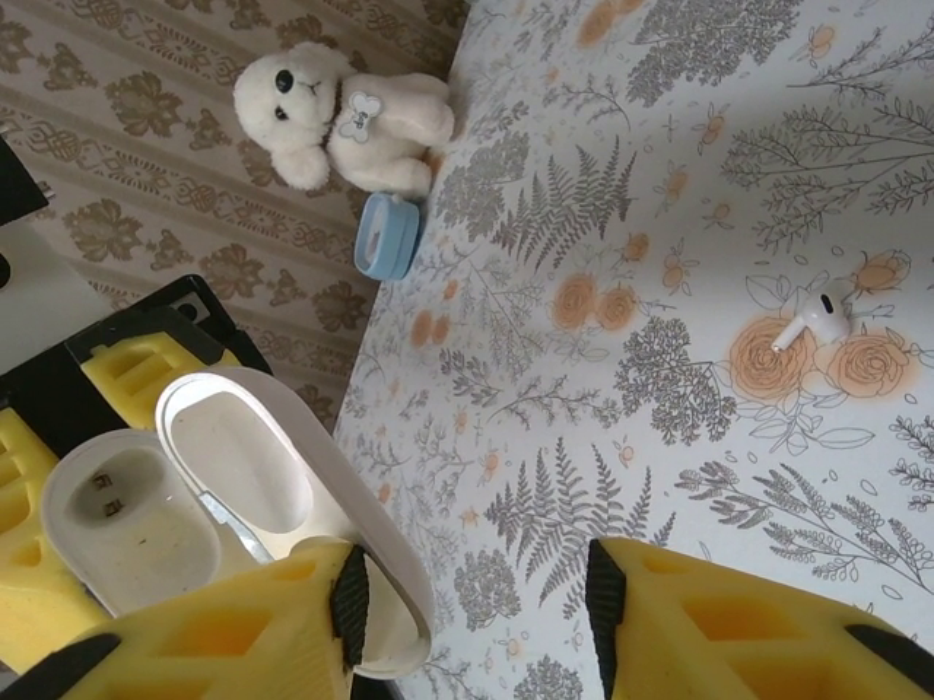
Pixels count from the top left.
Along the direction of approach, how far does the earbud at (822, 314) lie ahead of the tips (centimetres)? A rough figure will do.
15 centimetres
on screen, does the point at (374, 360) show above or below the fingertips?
above
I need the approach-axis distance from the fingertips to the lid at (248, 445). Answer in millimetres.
15 millimetres
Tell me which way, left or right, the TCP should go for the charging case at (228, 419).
left
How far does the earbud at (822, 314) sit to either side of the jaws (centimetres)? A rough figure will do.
15 centimetres right
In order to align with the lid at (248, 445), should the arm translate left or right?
left
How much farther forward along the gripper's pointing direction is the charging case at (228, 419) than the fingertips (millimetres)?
17 millimetres
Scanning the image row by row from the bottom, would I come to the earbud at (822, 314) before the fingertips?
no
